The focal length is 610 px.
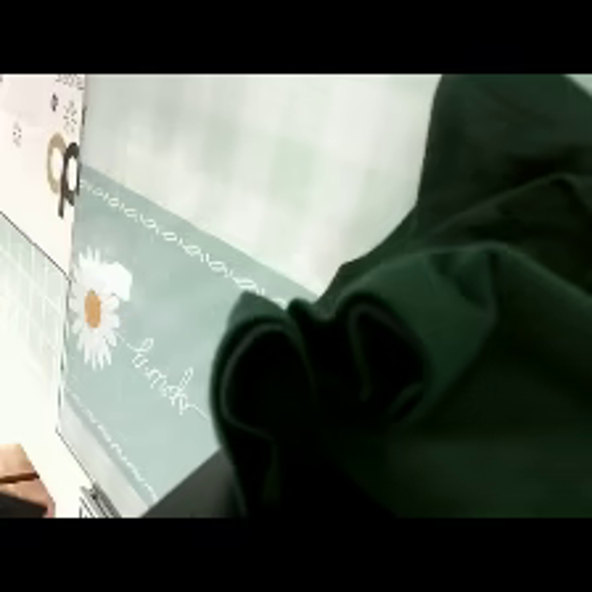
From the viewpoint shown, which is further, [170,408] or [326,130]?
[170,408]

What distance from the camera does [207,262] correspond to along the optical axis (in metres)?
0.451

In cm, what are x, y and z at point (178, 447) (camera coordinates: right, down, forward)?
(-6.8, 10.3, 52.1)

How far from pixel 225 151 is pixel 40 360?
0.497m

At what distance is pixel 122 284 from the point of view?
57.5cm

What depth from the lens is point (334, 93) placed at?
0.330m

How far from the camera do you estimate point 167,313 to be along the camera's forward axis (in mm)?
509

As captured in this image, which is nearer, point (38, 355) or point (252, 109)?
point (252, 109)

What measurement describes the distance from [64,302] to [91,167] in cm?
17.8

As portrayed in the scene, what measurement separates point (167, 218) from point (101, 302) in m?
0.166

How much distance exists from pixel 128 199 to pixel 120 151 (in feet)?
0.146

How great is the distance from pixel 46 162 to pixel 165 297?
1.009ft

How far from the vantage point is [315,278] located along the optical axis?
35.7cm

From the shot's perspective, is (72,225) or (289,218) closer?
(289,218)

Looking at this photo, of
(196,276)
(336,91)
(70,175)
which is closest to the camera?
(336,91)

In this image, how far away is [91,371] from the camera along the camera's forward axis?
2.178ft

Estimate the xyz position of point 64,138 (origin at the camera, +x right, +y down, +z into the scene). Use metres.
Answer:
(-0.206, -0.204, 0.651)

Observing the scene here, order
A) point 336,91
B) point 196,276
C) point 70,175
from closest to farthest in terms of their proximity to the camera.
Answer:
point 336,91 < point 196,276 < point 70,175

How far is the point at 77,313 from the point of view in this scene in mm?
676

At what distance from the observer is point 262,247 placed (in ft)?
1.298

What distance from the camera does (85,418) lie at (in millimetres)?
695

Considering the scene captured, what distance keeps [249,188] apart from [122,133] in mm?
197

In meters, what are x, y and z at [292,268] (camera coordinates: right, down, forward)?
(0.022, -0.037, 0.374)
